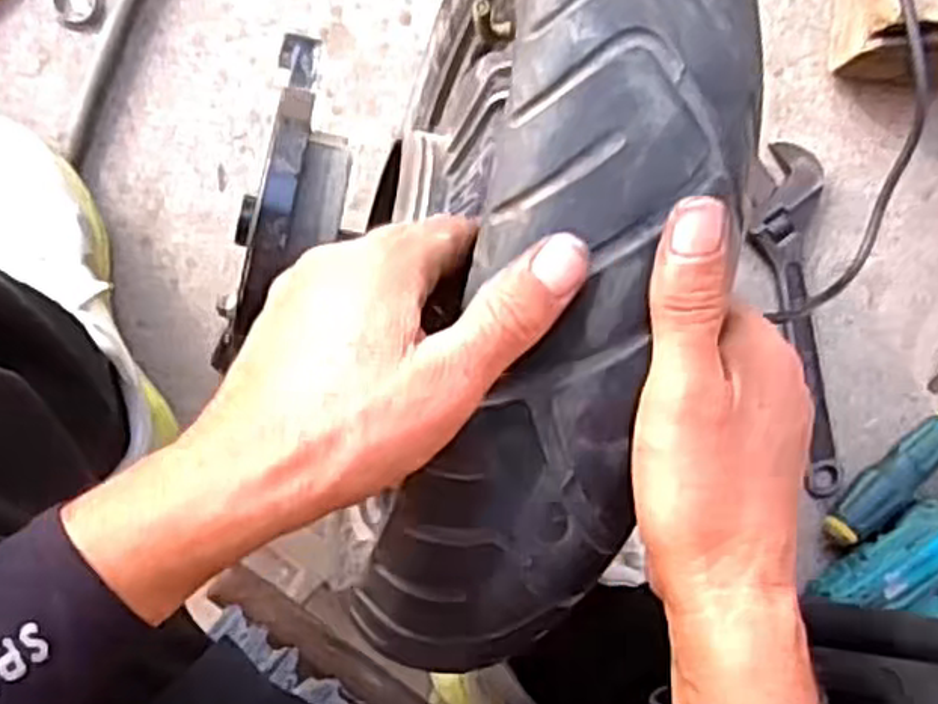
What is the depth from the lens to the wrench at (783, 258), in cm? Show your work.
Opposite edges: (789, 143), (810, 499)
Real size across the view ~ 25.1 cm
Apparent size = sqrt((810 - 789)**2 + (499 - 143)**2) = 357 px
Focal length ~ 980 px
Distance from the camera = focal length * real size / apparent size = 980 * 25.1 / 357 = 68.9 cm
